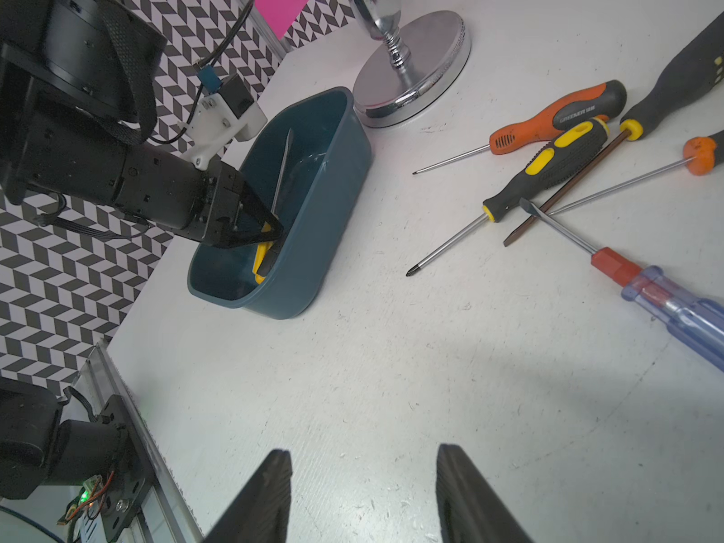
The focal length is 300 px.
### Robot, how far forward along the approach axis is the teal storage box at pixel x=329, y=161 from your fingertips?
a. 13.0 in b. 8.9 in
b. 8.9 in

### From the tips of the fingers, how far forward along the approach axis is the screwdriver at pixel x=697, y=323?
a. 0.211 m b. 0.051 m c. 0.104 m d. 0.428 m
b. 0.051 m

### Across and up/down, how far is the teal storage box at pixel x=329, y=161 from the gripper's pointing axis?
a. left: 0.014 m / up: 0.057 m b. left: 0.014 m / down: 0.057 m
a. left: 0.014 m / up: 0.057 m

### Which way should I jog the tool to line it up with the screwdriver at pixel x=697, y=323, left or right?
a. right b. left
a. right

